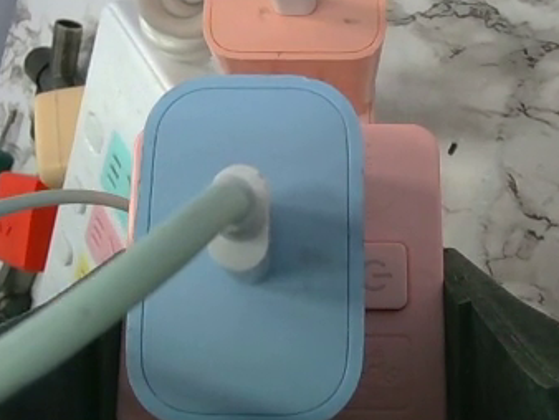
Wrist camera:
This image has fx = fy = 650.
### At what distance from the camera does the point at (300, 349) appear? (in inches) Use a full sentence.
The camera depth at the point at (300, 349) is 3.5 inches.

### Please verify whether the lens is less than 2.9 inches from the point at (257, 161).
no

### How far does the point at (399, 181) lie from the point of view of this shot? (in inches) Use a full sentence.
The camera depth at the point at (399, 181) is 4.7 inches.

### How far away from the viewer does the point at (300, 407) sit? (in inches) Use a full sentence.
The camera sees the point at (300, 407) at a depth of 3.5 inches.

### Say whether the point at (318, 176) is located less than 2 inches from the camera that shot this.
no

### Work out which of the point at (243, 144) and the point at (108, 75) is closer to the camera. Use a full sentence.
Of the two, the point at (243, 144) and the point at (108, 75), the one nearest the camera is the point at (243, 144).

